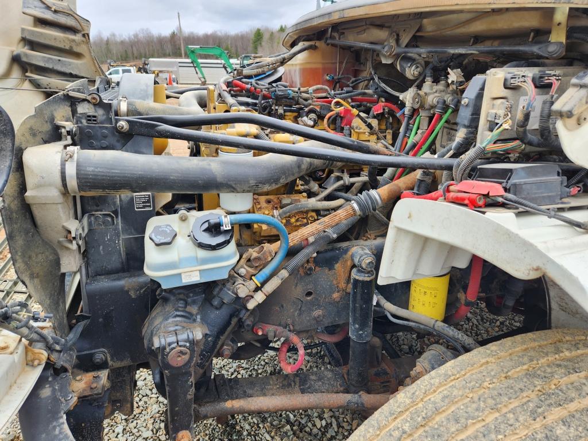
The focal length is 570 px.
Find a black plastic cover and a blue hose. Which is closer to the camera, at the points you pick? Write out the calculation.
Black plastic cover: pixel (525, 181), depth ≈ 160.5 cm
Blue hose: pixel (282, 242), depth ≈ 184.7 cm
Comparison: 160.5 < 184.7
Answer: black plastic cover
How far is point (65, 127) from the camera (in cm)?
171.4
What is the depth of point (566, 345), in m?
1.56
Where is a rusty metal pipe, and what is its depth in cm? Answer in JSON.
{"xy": [291, 405], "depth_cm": 194.4}
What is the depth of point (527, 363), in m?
1.51
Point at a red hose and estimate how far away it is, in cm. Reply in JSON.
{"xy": [470, 290], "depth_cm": 186.6}
